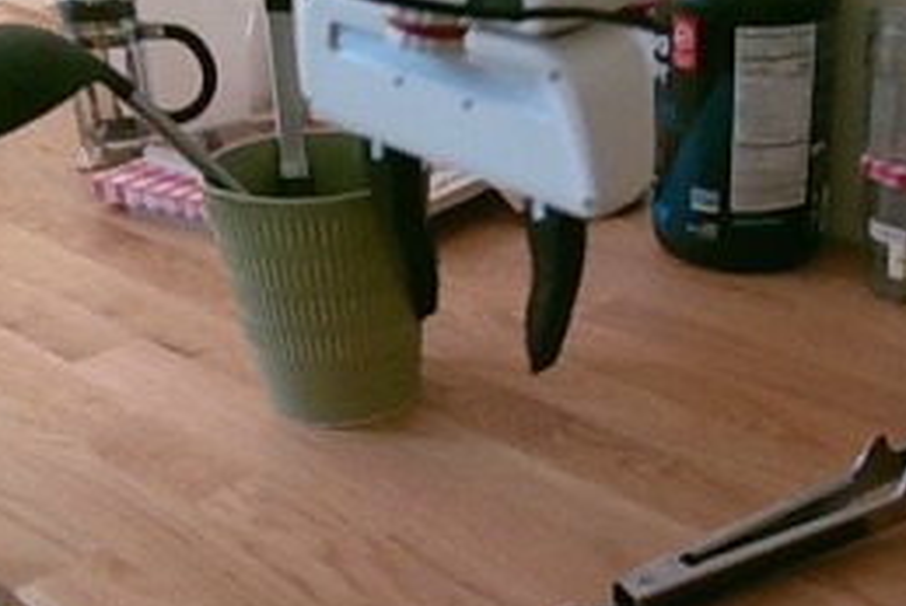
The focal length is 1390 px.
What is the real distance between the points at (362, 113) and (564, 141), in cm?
13.4
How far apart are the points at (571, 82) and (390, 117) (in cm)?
13.0
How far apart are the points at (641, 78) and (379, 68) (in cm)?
13.7
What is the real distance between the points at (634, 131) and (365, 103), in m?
0.151
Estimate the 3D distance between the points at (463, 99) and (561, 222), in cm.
6.8
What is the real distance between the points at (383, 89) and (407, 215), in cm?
6.8
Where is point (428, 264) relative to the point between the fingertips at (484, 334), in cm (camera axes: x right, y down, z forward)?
-3.0, -3.7, 0.8
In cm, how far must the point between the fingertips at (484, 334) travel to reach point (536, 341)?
5.3
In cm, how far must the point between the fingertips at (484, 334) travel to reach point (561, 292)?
6.7
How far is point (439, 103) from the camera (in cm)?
62.3
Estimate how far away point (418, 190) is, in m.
0.689
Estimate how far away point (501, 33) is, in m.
0.564
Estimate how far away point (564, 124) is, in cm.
57.6
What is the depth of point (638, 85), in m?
0.579
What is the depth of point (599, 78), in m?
0.562
